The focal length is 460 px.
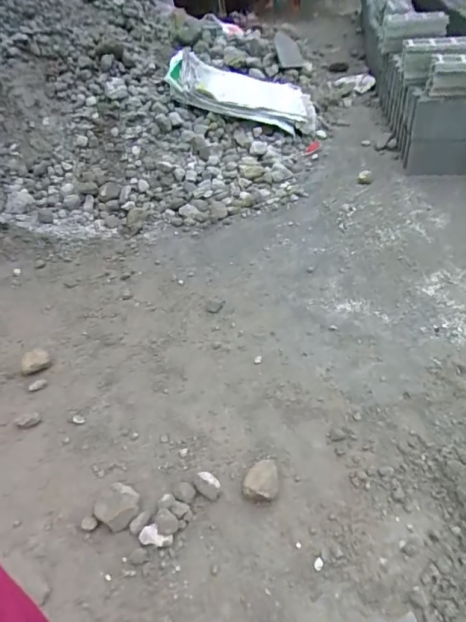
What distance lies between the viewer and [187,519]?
123.6 centimetres

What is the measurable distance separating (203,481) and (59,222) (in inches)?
71.04

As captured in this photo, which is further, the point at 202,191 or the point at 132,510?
the point at 202,191

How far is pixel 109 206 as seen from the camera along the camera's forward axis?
2.574m

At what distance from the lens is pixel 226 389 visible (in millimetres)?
1610

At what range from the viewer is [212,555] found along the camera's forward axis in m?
1.188

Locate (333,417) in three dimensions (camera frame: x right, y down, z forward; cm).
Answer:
(32.1, 34.2, 147.0)

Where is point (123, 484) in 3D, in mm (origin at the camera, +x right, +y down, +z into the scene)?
(-307, 488, 1290)

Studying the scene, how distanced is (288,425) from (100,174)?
6.426ft

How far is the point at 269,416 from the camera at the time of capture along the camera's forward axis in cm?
149.6

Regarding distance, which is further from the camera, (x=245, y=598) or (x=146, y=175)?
(x=146, y=175)

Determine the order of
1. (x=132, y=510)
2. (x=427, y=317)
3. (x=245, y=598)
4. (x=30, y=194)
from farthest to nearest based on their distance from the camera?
1. (x=30, y=194)
2. (x=427, y=317)
3. (x=132, y=510)
4. (x=245, y=598)

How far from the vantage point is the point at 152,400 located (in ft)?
5.370

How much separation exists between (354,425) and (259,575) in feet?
1.744

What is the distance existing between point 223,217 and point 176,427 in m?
1.468

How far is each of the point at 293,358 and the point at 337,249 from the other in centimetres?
80.6

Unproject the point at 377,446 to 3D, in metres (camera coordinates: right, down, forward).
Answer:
(0.433, 0.408, 1.379)

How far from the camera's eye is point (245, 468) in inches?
53.13

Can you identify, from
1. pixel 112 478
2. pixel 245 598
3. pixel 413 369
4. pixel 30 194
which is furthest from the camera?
pixel 30 194

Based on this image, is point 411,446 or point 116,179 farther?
point 116,179

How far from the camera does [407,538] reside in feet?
3.895

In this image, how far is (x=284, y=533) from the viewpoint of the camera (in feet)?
3.987

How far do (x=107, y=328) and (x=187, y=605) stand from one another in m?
1.137
